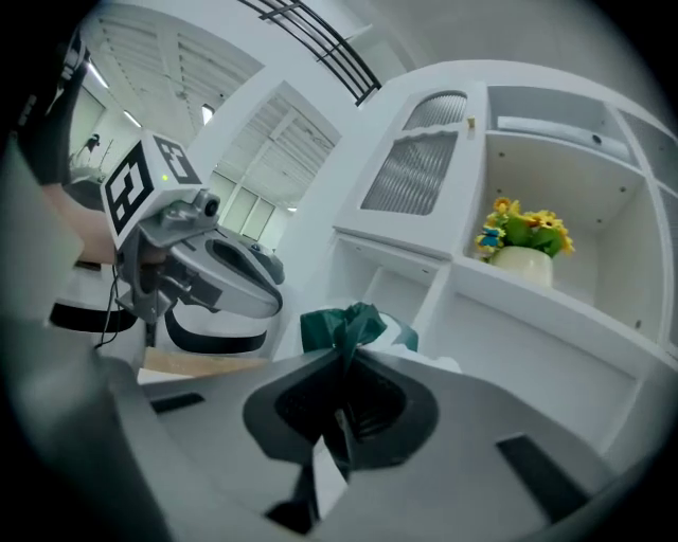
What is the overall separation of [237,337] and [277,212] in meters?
5.696

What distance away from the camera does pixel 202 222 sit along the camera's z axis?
12.6cm

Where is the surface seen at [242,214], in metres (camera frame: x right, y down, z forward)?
(-3.438, -1.852, 4.791)

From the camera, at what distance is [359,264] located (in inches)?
19.18

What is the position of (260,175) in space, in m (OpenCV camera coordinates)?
(-2.123, -2.404, 3.506)

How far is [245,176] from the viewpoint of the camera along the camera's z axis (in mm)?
3717

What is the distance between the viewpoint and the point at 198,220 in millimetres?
120

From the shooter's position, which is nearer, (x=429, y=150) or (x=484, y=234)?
(x=484, y=234)

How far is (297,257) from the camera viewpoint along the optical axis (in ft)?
3.353

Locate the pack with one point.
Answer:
[358,322]

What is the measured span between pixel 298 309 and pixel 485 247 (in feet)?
1.446

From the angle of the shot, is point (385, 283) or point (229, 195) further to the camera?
point (229, 195)

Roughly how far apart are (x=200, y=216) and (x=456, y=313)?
1.741 feet

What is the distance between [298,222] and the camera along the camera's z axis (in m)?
1.198

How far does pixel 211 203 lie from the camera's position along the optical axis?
0.418ft

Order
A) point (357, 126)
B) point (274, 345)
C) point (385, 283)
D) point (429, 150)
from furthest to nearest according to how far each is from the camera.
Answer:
point (357, 126), point (274, 345), point (385, 283), point (429, 150)

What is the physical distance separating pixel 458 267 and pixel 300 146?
275.1cm

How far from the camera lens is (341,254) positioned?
42.8 cm
